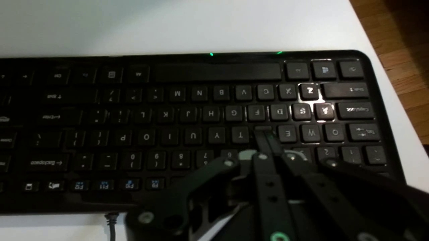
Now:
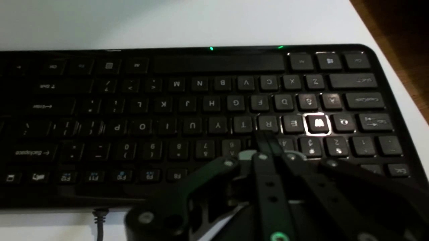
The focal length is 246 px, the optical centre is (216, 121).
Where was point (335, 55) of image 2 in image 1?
[330, 63]
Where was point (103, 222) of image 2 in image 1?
[115, 223]
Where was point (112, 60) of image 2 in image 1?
[114, 69]
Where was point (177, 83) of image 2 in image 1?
[178, 93]
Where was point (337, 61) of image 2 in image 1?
[332, 70]
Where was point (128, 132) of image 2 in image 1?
[133, 142]
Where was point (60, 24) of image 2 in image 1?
[60, 28]
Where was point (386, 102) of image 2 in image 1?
[376, 112]
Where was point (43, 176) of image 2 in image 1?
[58, 184]
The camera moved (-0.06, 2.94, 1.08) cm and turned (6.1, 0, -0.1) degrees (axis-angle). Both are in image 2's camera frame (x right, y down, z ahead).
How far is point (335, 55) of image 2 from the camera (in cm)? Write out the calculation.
Match in image 1: (330, 63)
Lens distortion: small
Corrected for the turn = (330, 63) rotated by (-6.1, 0, 0.1) degrees = (328, 90)
Shift in y = 90 - 55 = 35 px
Pixels from centre = 90 - 121 = -31 px
Depth = (focal length * move down - pixels from centre * move ahead) / shift = (246 * 2.94 - (-31) * 1.08) / 35 = (723.24 - (-33.48)) / 35 = 756.72 / 35 = 21.6 cm
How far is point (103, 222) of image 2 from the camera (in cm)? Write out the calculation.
Match in image 1: (115, 223)
Lens distortion: small
Corrected for the turn = (115, 223) rotated by (-6.1, 0, 0.1) degrees = (110, 255)
Shift in y = 255 - 222 = 33 px
Pixels from centre = 255 - 121 = 134 px
Depth = (focal length * move down - pixels from centre * move ahead) / shift = (246 * 2.94 - 134 * 1.08) / 33 = (723.24 - 144.72) / 33 = 578.52 / 33 = 17.5 cm
